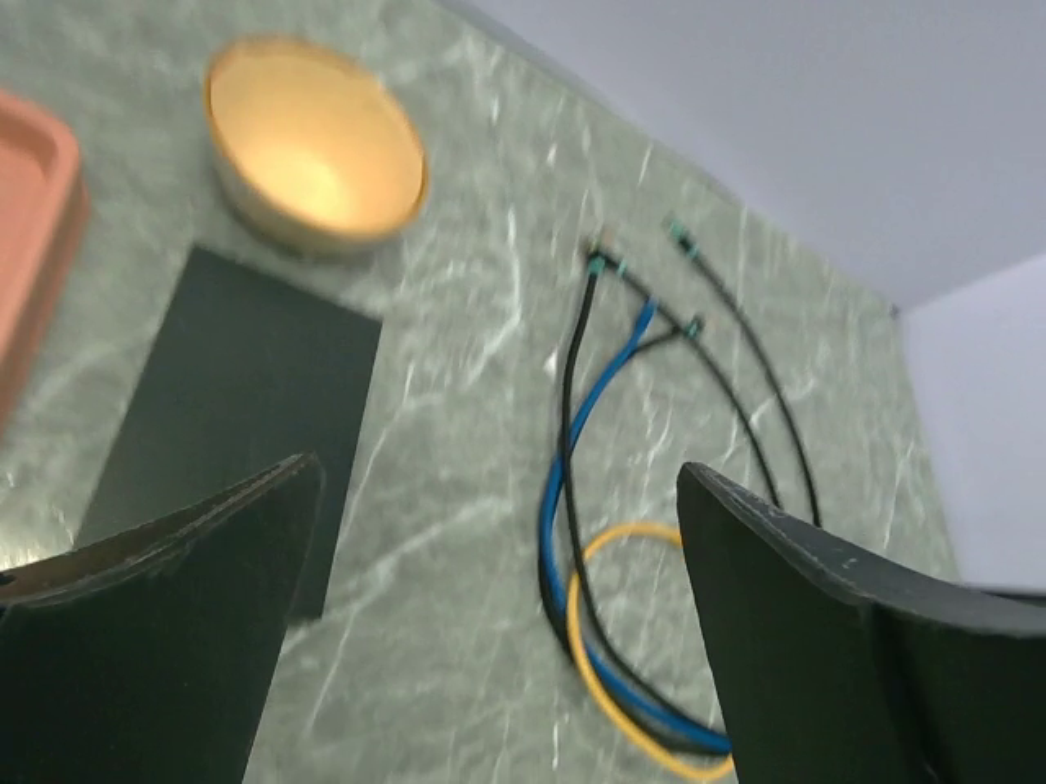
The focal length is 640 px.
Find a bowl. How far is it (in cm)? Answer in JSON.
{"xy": [321, 164], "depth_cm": 36.6}
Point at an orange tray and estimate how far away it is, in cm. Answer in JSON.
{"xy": [41, 180], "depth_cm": 28.1}
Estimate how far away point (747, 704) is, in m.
0.101
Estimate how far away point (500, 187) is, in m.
0.479
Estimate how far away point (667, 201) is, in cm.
61.5
